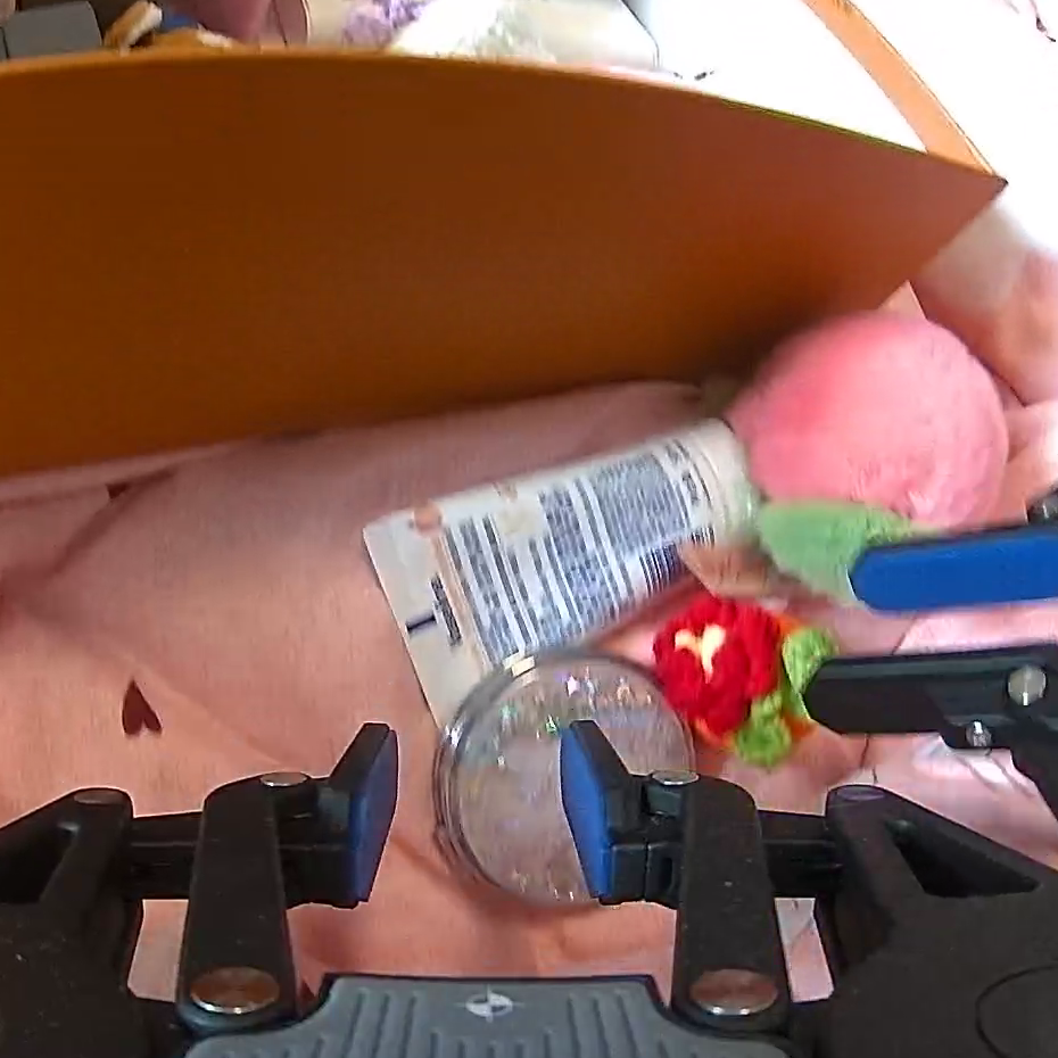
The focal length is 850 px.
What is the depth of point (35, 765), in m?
0.178
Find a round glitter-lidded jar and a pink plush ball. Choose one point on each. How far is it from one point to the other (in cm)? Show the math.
Round glitter-lidded jar: at (497, 801), depth ≈ 20.2 cm
Pink plush ball: at (877, 410), depth ≈ 21.3 cm
Offset in the image plane ≈ 14.4 cm
Depth offset = 21.3 - 20.2 = 1.1 cm
Total distance = √(offset in the image plane² + depth offset²) = √(14.4² + 1.1²) = 14.4 cm
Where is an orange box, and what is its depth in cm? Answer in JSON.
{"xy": [93, 256], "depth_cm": 13.7}
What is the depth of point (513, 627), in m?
0.221
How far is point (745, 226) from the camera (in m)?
0.196
